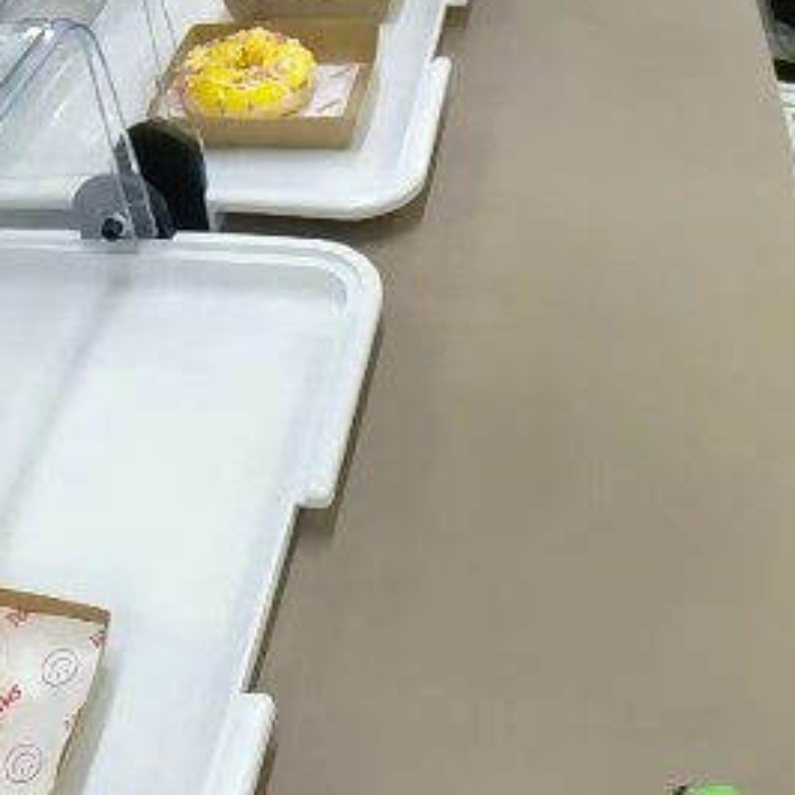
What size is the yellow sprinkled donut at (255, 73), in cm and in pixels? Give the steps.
True span ≈ 8.8 cm
Opposite edges: (183, 71), (312, 71)
Span in the image = 312 − 183 = 129 px
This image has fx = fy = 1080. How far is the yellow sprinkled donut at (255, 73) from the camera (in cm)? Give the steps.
Distance from the camera = focal length × true span ÷ span in the image = 1080 × 8.8 ÷ 129 = 73.7 cm
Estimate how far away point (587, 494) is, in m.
0.504
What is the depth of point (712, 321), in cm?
56.3
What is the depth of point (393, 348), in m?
0.574
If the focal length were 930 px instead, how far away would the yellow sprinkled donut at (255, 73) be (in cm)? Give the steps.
Distance from the camera = focal length × true span ÷ span in the image = 930 × 8.8 ÷ 129 = 63.4 cm
